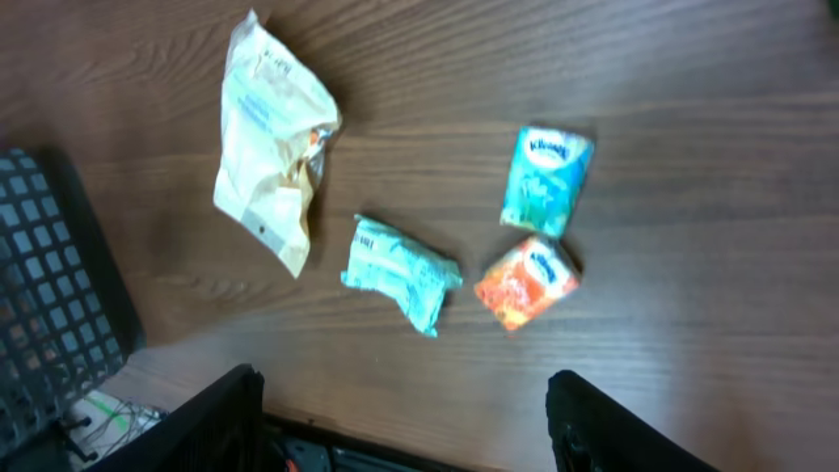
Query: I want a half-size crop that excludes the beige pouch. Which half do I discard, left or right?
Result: Left.
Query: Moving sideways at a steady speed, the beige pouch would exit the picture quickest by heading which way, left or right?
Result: Left.
